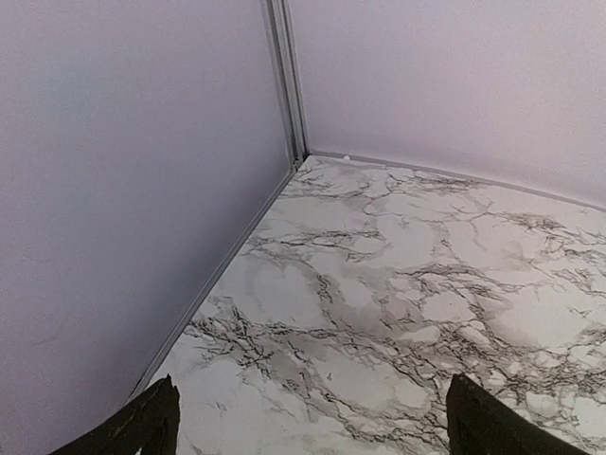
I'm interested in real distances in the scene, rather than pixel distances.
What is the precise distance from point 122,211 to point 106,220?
0.022 metres

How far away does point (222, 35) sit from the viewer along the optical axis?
0.362m

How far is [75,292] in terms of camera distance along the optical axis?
24.3 cm

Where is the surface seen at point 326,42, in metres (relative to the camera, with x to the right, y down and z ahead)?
(0.027, -0.298, 0.437)

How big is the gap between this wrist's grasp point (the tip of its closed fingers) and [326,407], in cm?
19.5

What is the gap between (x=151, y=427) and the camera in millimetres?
73

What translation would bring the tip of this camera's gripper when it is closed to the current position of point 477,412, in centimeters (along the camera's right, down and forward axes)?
(4.6, -0.4, -2.2)

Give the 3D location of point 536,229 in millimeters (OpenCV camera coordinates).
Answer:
(316, -6, 367)

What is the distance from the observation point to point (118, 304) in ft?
0.965

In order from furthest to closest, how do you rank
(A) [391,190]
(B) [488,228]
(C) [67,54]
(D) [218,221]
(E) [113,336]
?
(A) [391,190]
(D) [218,221]
(B) [488,228]
(E) [113,336]
(C) [67,54]

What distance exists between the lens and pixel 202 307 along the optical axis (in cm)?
35.3

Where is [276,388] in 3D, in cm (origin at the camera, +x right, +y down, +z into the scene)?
(-3.0, 14.5, 27.7)

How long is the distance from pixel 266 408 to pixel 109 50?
0.366m

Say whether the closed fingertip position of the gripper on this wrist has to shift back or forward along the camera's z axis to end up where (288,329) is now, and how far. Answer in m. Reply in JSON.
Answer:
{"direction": "forward", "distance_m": 0.229}

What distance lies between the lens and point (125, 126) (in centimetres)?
26.9

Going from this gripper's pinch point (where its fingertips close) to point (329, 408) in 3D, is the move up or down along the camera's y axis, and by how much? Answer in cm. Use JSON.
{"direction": "down", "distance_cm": 10.3}

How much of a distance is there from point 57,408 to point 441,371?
380mm

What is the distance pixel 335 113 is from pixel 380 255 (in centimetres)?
27.5

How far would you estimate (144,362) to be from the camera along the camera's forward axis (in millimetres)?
325

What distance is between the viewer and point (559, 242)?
1.134 feet

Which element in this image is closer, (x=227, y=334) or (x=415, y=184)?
(x=227, y=334)

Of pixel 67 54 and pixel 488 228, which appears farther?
pixel 488 228

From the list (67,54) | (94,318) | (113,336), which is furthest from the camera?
(113,336)

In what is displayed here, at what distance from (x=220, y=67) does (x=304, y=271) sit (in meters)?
0.288

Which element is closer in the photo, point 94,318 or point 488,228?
point 94,318

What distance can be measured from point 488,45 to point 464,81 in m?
0.067

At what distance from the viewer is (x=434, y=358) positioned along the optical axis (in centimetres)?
27.6
